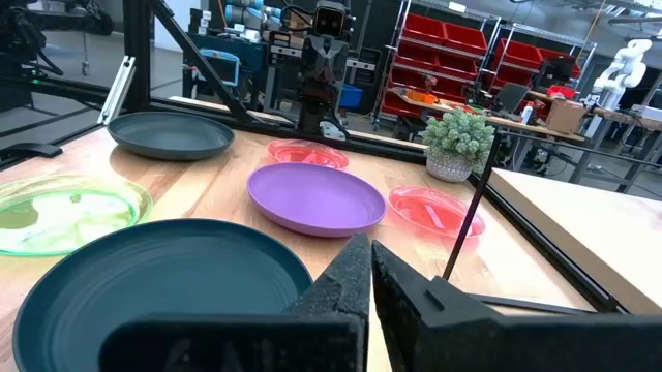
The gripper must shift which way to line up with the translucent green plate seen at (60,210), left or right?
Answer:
Left, judging by the image.
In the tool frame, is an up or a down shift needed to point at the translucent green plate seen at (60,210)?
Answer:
Move the gripper down.
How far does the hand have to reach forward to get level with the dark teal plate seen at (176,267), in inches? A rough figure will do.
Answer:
Around 6 inches to go.
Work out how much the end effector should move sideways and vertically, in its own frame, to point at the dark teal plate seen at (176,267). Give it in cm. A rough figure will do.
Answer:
You'd move 15 centimeters to the left and 11 centimeters down.
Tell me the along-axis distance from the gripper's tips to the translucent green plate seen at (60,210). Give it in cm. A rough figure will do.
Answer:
Around 23 centimeters forward.
